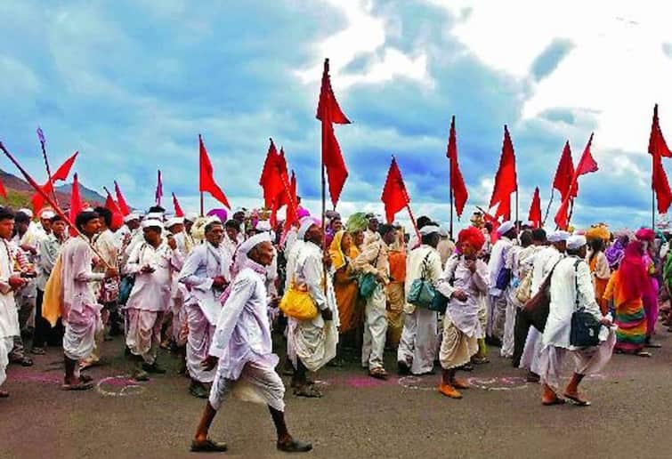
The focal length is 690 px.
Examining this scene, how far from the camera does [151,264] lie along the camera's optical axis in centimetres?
852

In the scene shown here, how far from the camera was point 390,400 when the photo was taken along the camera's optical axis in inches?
295

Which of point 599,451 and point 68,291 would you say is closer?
point 599,451

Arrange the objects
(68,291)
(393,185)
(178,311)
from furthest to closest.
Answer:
(393,185)
(178,311)
(68,291)

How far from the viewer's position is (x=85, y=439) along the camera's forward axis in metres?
5.96

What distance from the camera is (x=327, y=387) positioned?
26.4 ft

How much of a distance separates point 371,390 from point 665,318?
8.99m

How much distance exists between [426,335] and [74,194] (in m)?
7.60

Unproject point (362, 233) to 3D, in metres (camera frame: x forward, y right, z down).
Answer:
(9.66, 0.37, 0.06)

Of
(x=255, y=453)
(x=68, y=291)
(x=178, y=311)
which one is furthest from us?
(x=178, y=311)

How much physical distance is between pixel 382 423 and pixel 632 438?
224cm

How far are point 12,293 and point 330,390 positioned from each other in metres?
3.62

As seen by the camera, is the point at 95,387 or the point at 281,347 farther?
the point at 281,347

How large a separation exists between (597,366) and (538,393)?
901 millimetres

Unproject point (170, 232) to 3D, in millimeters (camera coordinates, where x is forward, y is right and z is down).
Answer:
(10273, -2460, 46)

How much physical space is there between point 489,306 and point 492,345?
2.05 ft

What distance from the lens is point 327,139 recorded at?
8.39m

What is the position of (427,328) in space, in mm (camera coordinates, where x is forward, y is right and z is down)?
(8781, 1164, 1260)

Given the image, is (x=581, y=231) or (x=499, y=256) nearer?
(x=499, y=256)

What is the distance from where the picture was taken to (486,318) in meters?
10.9

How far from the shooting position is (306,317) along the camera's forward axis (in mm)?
7531

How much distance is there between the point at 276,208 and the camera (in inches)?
512

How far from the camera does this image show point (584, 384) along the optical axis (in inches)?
327
